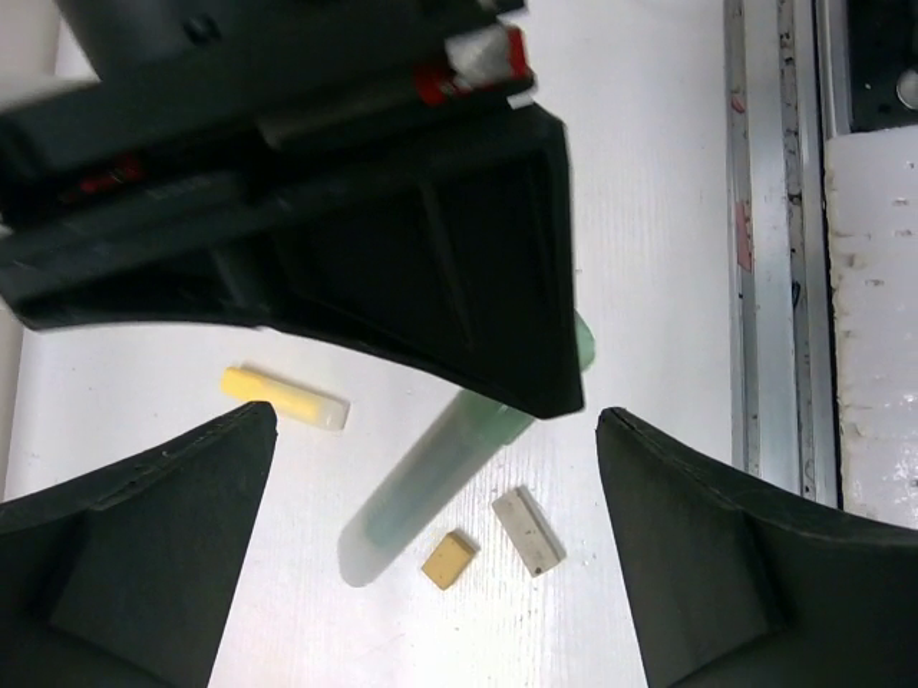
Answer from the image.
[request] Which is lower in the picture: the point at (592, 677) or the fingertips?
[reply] the point at (592, 677)
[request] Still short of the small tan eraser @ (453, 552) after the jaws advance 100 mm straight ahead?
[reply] no
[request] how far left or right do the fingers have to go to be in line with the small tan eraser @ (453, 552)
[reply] right: 6 mm
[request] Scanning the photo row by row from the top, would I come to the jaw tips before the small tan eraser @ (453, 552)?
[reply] yes
